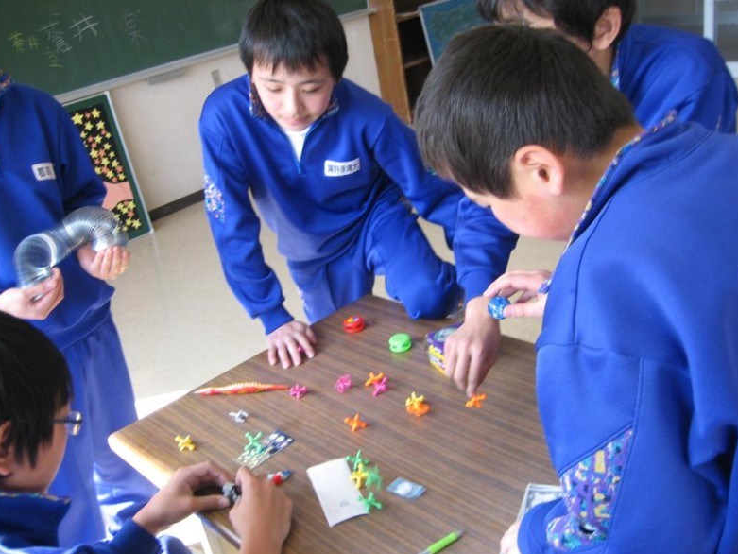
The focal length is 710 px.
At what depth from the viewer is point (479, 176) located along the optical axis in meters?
0.78

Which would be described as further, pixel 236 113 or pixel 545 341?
pixel 236 113

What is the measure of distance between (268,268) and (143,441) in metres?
0.63

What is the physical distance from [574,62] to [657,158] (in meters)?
0.16

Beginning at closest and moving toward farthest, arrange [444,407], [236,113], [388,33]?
[444,407] → [236,113] → [388,33]

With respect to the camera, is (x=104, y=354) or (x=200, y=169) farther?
(x=200, y=169)

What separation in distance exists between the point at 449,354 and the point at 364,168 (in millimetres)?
705

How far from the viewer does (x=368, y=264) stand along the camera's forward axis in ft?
6.15

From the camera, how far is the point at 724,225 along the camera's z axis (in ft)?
2.13

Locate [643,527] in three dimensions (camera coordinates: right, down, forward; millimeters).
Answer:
(256, 232, 664)

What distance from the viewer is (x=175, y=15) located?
13.5 feet

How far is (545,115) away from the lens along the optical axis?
0.73m

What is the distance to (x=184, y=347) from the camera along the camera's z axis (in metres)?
2.99

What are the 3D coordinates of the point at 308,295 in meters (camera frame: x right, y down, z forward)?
(-0.17, 0.05, 2.05)

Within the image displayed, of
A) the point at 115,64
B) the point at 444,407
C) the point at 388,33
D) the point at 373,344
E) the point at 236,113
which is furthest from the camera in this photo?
the point at 388,33

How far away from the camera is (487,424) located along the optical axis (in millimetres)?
1078

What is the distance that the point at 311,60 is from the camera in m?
1.51

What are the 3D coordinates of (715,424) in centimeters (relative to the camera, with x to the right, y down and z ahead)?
(30, 13, 61)

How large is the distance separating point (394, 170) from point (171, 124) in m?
2.94

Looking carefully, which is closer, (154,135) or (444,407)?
(444,407)

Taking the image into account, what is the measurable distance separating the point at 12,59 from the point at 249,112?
2455 mm

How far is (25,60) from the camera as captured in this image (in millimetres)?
3540

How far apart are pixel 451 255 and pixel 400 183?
1.71 meters
